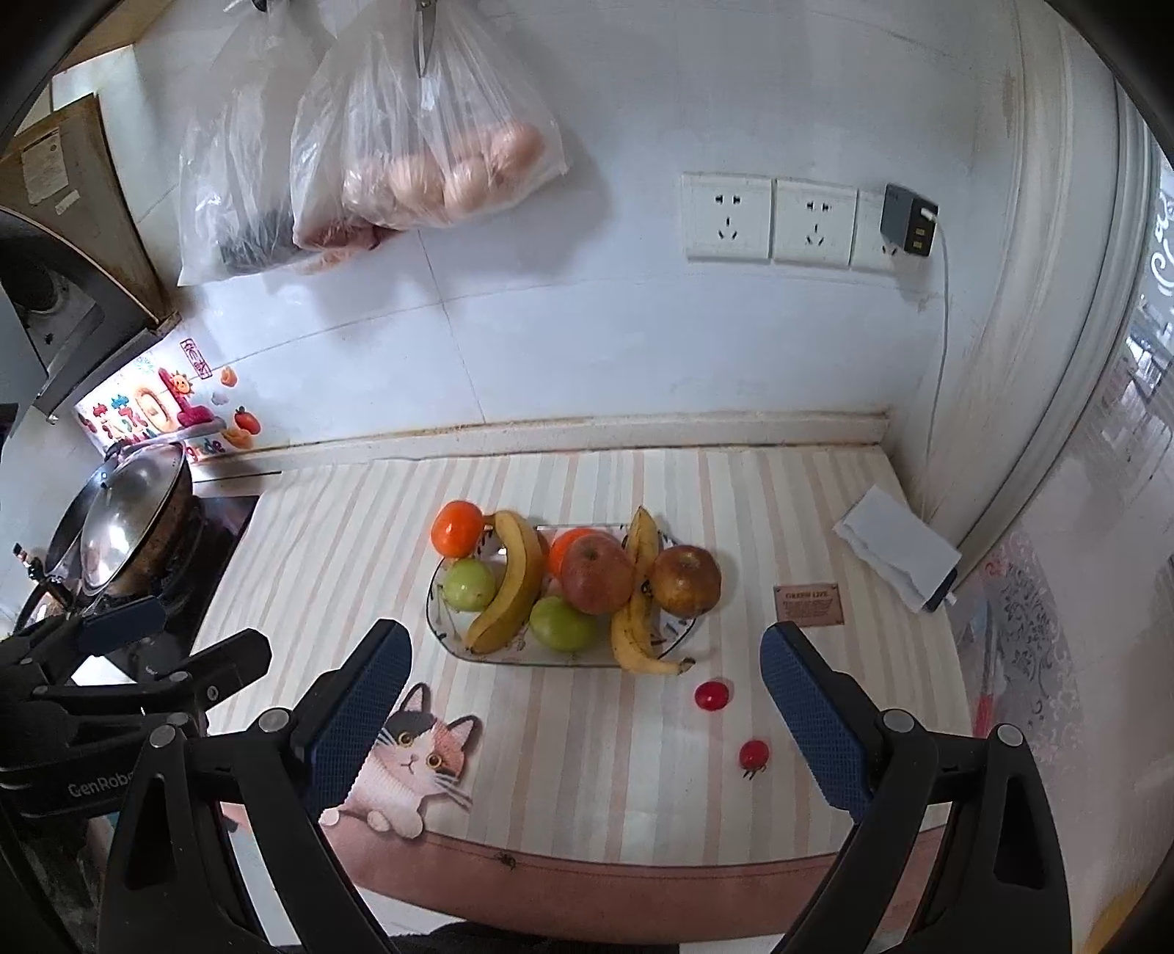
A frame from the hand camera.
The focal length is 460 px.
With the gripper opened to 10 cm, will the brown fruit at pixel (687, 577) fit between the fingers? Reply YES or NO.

YES

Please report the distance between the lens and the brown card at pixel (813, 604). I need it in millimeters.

413 mm

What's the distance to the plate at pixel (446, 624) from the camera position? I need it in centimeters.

43.9 cm

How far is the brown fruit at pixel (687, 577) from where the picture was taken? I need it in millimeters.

368 mm

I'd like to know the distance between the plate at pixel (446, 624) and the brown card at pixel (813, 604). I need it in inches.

14.8 in

